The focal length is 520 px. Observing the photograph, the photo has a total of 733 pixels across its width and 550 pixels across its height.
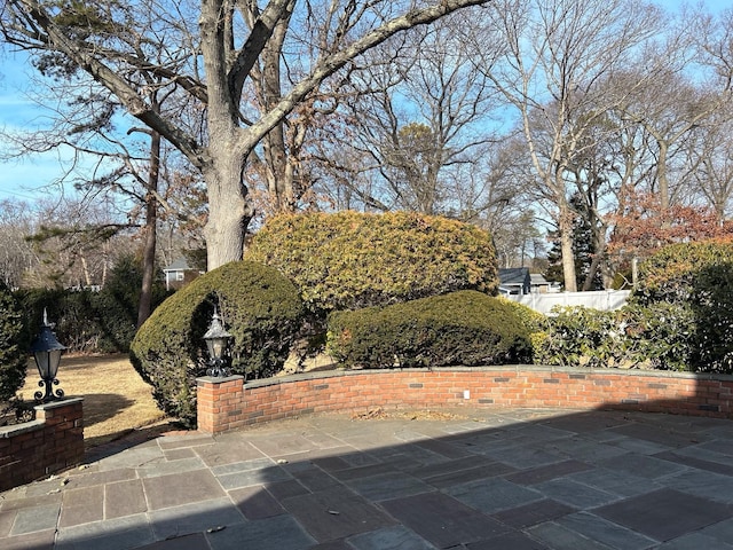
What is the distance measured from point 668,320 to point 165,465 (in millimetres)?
6142

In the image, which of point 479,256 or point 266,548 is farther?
point 479,256

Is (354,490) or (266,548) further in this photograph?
(354,490)

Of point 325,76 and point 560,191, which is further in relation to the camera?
point 560,191

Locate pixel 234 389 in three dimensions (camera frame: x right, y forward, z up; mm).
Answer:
(-1480, 5777, -1275)

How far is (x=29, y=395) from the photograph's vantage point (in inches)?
349

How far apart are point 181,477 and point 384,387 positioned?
301 cm

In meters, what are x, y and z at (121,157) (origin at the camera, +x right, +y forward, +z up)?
(-5.88, 12.41, 2.82)

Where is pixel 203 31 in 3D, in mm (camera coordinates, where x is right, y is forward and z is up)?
(-2539, 8031, 3786)

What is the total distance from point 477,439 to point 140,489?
3237 millimetres

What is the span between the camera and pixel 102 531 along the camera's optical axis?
3322 mm

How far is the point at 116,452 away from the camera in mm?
5094

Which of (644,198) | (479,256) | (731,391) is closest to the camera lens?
(731,391)

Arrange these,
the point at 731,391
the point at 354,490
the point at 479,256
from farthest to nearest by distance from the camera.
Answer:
the point at 479,256 → the point at 731,391 → the point at 354,490

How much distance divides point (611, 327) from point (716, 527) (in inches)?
162

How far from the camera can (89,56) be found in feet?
25.4

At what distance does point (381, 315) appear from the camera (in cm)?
684

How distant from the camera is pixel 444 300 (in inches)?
277

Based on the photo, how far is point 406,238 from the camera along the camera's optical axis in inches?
290

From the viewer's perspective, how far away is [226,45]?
8781mm

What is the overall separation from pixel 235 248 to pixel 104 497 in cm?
473

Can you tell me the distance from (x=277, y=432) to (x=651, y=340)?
4.94 m

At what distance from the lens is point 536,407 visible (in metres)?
6.76
